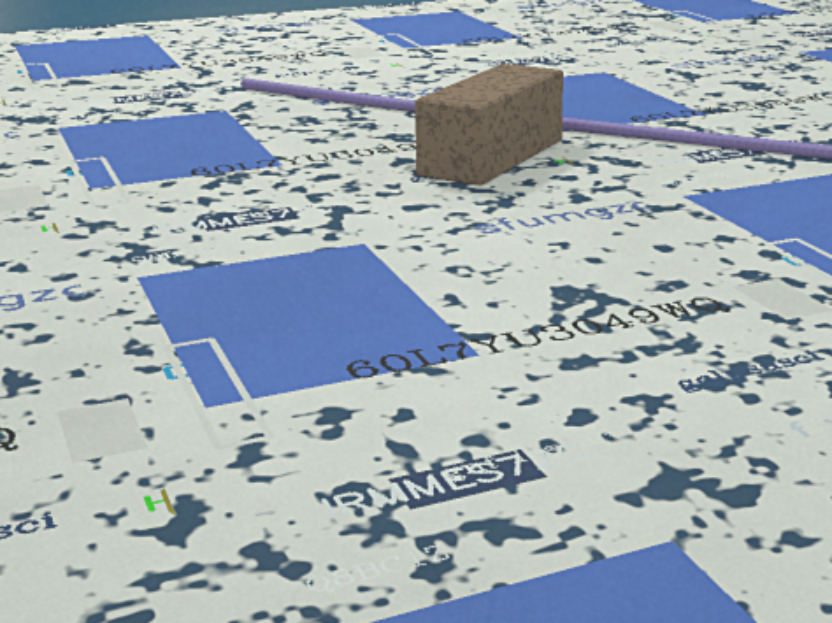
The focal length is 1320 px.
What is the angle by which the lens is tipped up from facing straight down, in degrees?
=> ~67 deg
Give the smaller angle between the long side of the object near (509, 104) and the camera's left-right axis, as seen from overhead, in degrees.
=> ~59 deg
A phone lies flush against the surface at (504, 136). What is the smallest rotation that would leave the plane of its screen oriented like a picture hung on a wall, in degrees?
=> ~0 deg
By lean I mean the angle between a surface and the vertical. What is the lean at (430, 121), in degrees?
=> ~0 deg
